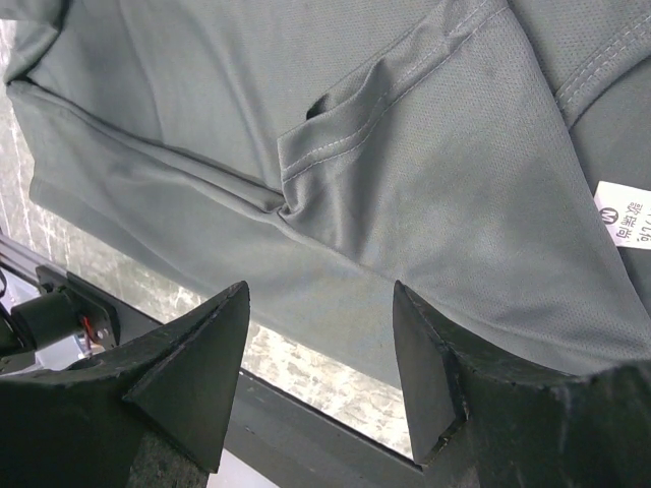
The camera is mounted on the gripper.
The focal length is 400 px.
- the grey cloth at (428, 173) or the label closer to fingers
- The grey cloth
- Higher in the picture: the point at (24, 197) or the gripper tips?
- The point at (24, 197)
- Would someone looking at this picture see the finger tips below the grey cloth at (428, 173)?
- Yes
